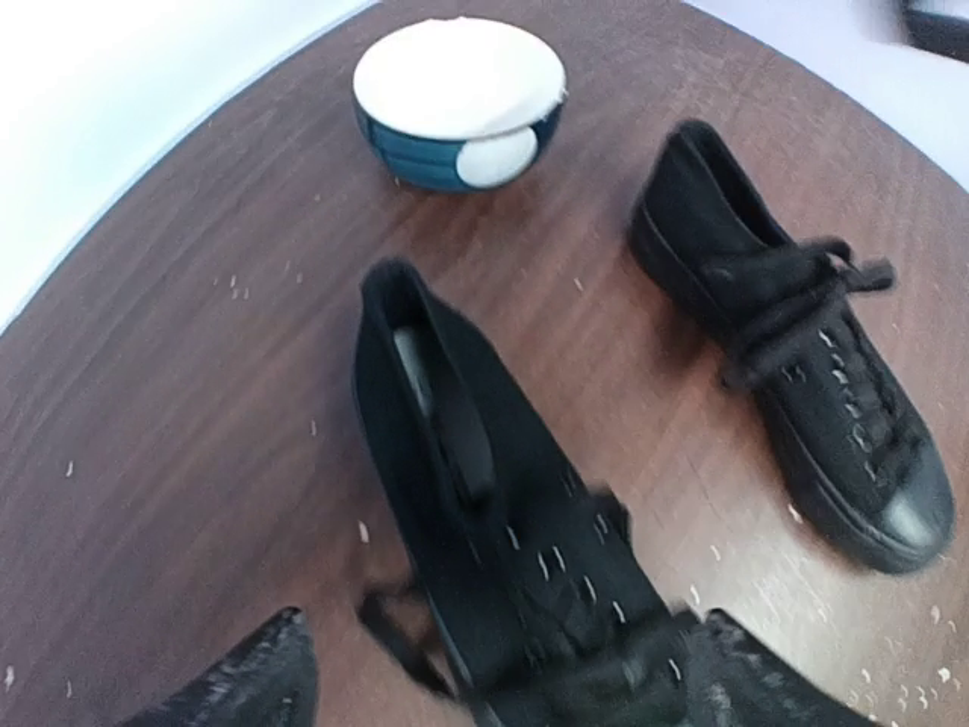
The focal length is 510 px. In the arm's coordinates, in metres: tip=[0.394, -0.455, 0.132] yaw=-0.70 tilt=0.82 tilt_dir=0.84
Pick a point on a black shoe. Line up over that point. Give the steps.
Black shoe: pixel (859, 461)
Where the gripper would land: (496, 618)
Error right in the image ≈ 0.161 m
Error up in the image ≈ 0.052 m
Image right, in the arm's axes = (cos(yaw), sin(yaw)) = (cos(-0.70), sin(-0.70)) = (0.765, -0.644)
Image up, in the arm's axes = (-sin(yaw), cos(yaw)) = (0.644, 0.765)
Move = error right × image right + error up × image up = 0.161 × (0.765, -0.644) + 0.052 × (0.644, 0.765) = (0.157, -0.064) m
Goal = tip + move = (0.394, -0.455) + (0.157, -0.064) = (0.551, -0.519) m
Length of the move = √(0.157² + (-0.064)²) = 0.170 m
Lined up before moving (within 0.02 m)? 0.170 ≥ 0.02, so no
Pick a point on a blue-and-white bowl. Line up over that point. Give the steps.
Blue-and-white bowl: pixel (459, 97)
Where the gripper would land: (496, 618)
Error right in the image ≈ -0.020 m
Error up in the image ≈ 0.224 m
Image right, in the arm's axes = (cos(yaw), sin(yaw)) = (cos(-0.70), sin(-0.70)) = (0.765, -0.644)
Image up, in the arm's axes = (-sin(yaw), cos(yaw)) = (0.644, 0.765)
Move = error right × image right + error up × image up = -0.020 × (0.765, -0.644) + 0.224 × (0.644, 0.765) = (0.129, 0.184) m
Goal = tip + move = (0.394, -0.455) + (0.129, 0.184) = (0.523, -0.271) m
Length of the move = √(0.129² + 0.184²) = 0.225 m
Lined up before moving (within 0.02 m)? 0.225 ≥ 0.02, so no
